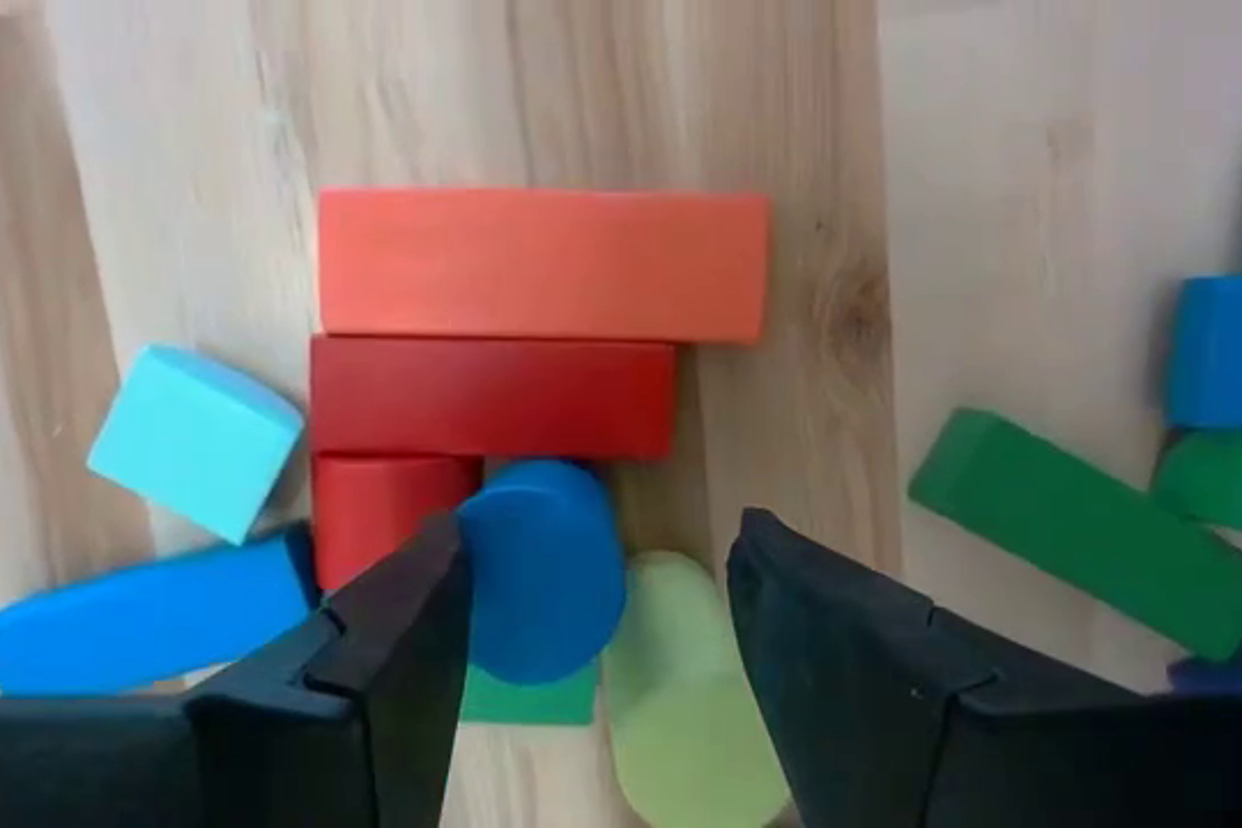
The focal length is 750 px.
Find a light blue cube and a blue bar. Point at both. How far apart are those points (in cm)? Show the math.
Light blue cube: at (196, 438), depth ≈ 15.3 cm
Blue bar: at (143, 615), depth ≈ 16.3 cm
Offset in the image plane ≈ 4.3 cm
Depth offset = 16.3 - 15.3 = 1.0 cm
Total distance = sqrt(offset in the image plane^2 + depth offset^2) = sqrt(4.3^2 + 1.0^2) = 4.4 cm
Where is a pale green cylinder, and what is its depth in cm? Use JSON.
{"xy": [688, 693], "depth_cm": 11.4}
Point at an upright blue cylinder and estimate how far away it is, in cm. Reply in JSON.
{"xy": [543, 566], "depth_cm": 11.1}
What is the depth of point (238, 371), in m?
0.166
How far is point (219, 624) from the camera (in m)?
0.162
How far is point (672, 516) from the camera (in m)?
0.172
